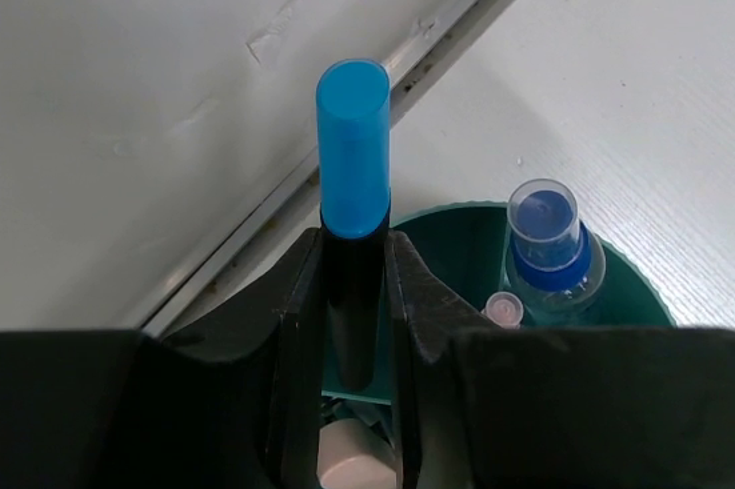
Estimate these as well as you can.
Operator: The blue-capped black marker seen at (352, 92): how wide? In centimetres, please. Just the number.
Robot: 1.5
